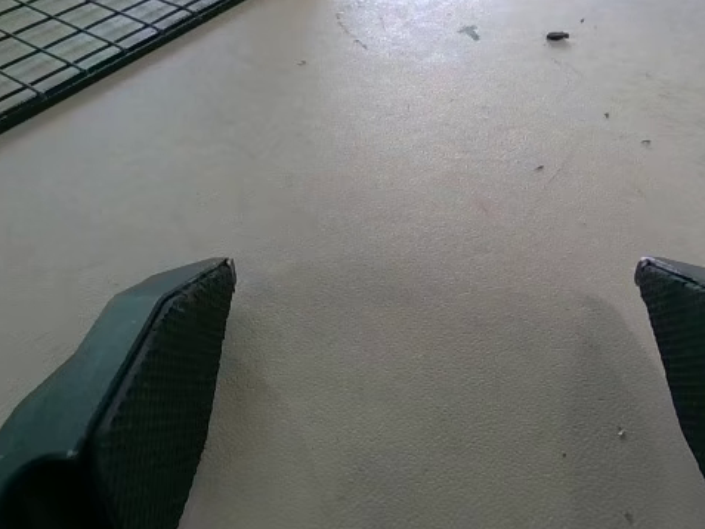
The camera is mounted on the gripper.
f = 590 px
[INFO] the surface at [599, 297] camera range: 11 cm.
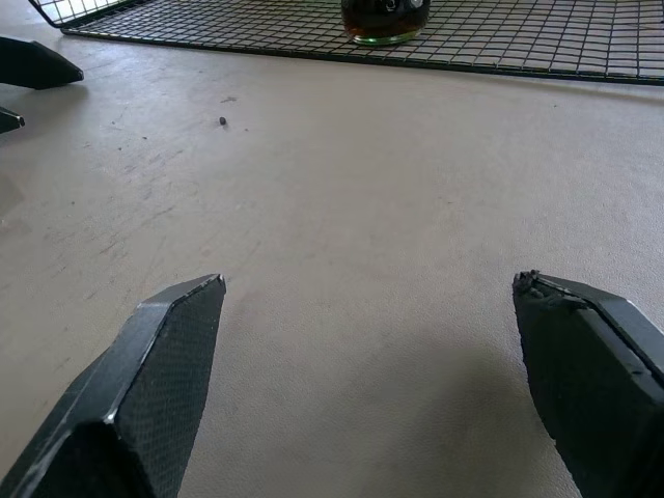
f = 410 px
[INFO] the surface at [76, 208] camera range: 17 cm.
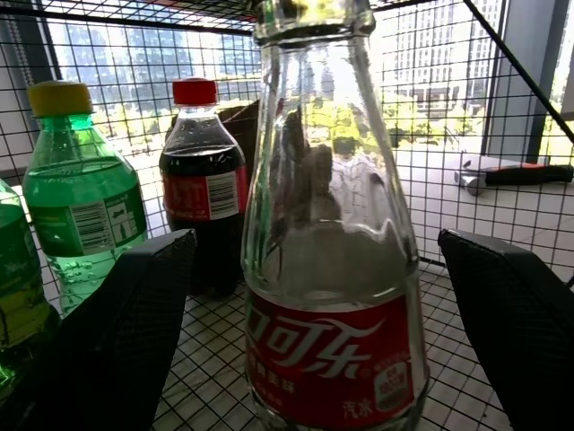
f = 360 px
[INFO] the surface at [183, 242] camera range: 9 cm.
